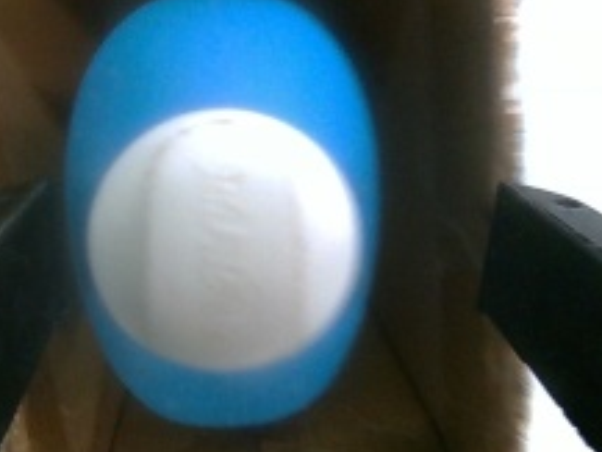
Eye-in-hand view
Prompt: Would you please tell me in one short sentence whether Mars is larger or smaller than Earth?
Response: Mars is smaller than Earth, with about half its diameter.

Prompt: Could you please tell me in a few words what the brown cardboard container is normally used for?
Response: Storing or carrying things

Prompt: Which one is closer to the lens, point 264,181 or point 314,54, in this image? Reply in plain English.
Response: Of point 264,181 and point 314,54, the camera is closer to point 264,181.

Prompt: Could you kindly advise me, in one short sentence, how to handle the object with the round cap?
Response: Grip it gently by its sides and keep it upright with the cap closed.

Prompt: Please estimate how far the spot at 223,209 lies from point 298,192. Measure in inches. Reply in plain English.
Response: A straight line from the spot at 223,209 to point 298,192 would be 0.4 in long.

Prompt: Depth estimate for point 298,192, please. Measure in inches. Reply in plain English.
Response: The distance between the lens and point 298,192 is 3.3 in.

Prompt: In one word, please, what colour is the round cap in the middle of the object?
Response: White

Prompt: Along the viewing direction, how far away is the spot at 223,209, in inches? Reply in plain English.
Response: The distance between the lens and the spot at 223,209 is 3.3 in.

